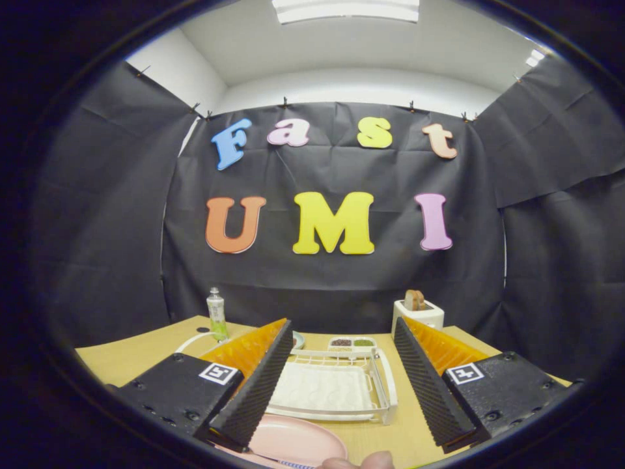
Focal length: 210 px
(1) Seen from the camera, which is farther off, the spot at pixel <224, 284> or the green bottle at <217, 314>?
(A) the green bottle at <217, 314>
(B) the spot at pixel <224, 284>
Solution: B
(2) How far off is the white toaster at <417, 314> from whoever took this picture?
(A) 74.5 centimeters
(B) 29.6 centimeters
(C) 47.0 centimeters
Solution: C
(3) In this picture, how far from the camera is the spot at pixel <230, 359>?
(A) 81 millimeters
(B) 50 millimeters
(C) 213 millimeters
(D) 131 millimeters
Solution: A
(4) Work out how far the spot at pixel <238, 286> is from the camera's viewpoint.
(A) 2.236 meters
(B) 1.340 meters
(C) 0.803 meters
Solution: C
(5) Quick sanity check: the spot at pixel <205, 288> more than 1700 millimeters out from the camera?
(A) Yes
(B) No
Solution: B
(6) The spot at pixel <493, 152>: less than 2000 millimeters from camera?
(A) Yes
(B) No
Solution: A
